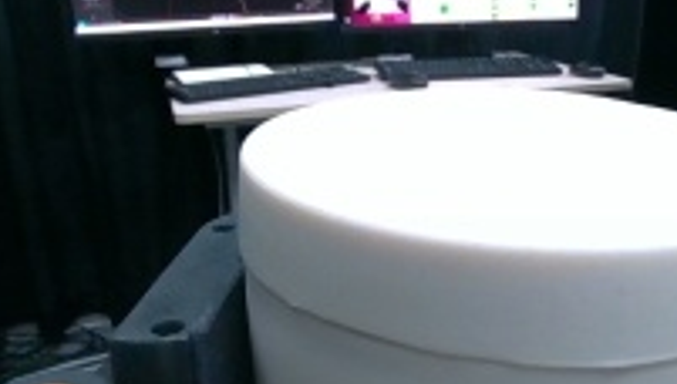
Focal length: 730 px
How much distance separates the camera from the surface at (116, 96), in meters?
2.013
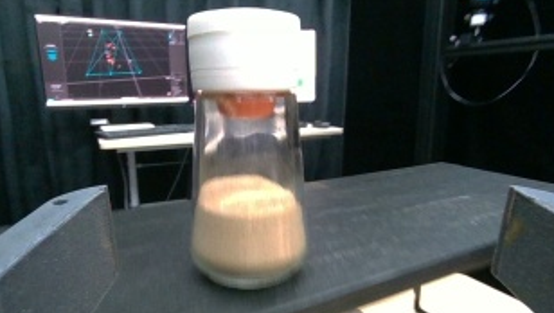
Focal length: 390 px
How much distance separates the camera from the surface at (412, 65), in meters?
1.476
